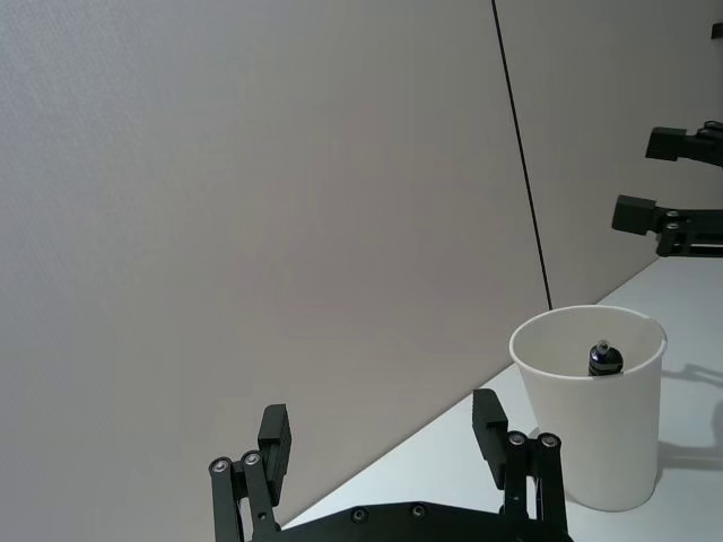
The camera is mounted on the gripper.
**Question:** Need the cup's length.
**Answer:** approx. 13 cm

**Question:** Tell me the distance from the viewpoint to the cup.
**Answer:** approx. 25 cm

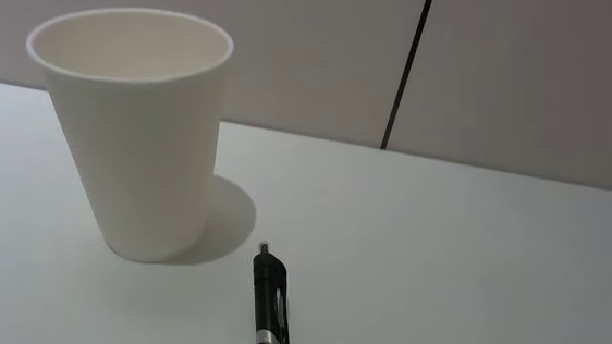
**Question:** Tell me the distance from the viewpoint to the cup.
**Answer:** approx. 21 cm

